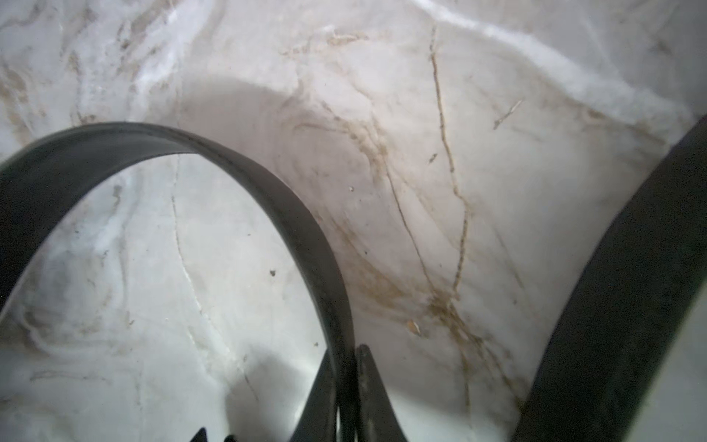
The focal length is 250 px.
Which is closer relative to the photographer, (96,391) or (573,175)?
(573,175)

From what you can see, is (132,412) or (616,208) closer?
(616,208)

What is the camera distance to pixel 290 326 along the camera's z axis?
11.1 centimetres

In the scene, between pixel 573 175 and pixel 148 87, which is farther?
pixel 148 87

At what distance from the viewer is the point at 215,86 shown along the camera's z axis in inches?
4.93

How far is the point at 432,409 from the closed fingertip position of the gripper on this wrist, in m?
0.038

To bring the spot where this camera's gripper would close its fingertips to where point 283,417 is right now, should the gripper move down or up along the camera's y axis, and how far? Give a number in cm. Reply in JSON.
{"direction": "down", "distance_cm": 3.1}

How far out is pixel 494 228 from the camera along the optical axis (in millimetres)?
96

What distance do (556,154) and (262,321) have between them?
137 millimetres

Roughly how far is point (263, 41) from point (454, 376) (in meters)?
0.164

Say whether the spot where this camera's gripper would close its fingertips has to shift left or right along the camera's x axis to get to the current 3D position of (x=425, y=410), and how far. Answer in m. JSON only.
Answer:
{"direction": "right", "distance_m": 0.030}

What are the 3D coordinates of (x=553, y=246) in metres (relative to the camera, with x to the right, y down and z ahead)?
(0.077, 0.009, 0.092)

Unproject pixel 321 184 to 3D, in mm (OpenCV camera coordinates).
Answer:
(-12, -15, 111)

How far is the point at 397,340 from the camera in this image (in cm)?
10.2

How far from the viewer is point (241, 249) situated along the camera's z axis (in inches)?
4.64

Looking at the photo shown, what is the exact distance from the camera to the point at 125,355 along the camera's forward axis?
12.8 centimetres

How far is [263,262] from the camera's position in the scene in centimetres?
11.5

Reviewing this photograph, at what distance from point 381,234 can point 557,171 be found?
0.229 feet

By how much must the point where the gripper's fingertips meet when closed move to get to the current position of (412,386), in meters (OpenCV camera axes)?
(0.025, 0.012, 0.004)

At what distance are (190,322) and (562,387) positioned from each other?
15.2 centimetres

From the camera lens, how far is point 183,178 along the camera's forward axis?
126 millimetres

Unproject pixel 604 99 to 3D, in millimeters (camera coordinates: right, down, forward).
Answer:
(95, -41, 91)

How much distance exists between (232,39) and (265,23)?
1.9 centimetres

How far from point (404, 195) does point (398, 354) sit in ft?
0.201

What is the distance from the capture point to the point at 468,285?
0.319 feet
